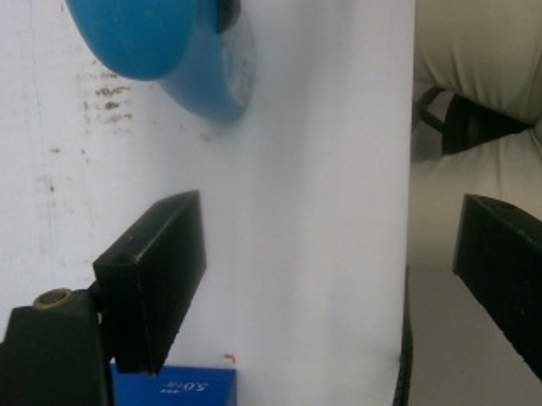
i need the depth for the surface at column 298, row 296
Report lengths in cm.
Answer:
30.6 cm.
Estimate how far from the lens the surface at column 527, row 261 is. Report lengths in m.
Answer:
0.077 m.
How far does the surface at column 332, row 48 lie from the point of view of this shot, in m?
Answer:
0.282 m.
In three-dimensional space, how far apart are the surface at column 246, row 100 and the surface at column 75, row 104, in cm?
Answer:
14.2 cm.
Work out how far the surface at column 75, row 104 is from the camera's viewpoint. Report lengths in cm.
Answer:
30.3 cm.
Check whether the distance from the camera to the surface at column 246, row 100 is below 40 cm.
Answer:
Yes.
